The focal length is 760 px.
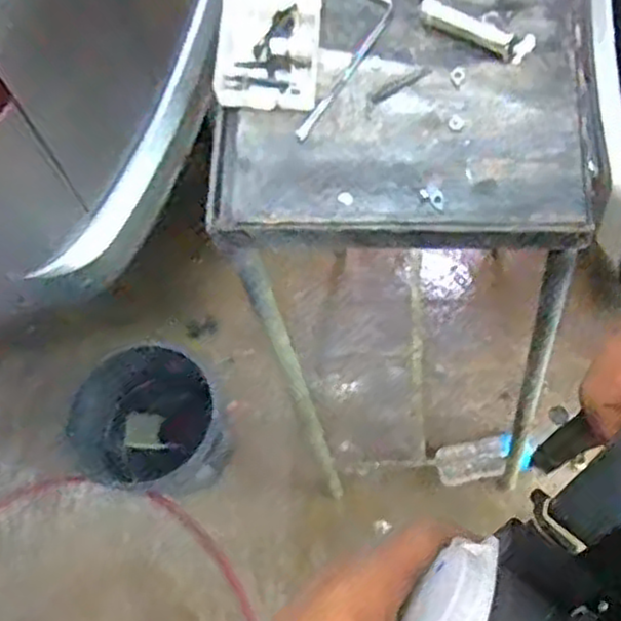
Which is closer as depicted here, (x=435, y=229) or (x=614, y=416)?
(x=614, y=416)

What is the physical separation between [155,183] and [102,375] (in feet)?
1.163

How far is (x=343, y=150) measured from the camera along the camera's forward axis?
0.702 m

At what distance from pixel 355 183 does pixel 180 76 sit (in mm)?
826

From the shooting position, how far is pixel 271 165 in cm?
70.1

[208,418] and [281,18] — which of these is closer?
[281,18]

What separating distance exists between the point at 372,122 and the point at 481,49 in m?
0.126

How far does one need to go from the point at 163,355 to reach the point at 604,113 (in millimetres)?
882

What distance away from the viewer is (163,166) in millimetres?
1457

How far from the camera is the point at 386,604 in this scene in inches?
10.44

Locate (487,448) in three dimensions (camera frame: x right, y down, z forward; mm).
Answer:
(324, 251, 1341)

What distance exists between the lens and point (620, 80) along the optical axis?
127.4cm

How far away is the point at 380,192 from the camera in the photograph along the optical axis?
68.1 cm

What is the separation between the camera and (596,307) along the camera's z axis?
1345mm

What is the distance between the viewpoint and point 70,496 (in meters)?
1.512

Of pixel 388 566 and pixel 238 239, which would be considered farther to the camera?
pixel 238 239

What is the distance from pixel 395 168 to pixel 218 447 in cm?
88.9

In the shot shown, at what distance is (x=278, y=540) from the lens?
56.18 inches

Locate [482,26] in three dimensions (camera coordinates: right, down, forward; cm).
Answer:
(16.0, -25.2, 72.2)

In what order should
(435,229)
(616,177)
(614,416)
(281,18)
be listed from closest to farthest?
(614,416), (435,229), (281,18), (616,177)

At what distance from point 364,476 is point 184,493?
0.341m

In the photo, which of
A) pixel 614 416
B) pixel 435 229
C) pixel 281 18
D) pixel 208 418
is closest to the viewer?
pixel 614 416

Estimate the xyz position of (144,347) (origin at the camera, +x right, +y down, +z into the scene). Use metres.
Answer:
(-0.288, 0.075, 1.429)
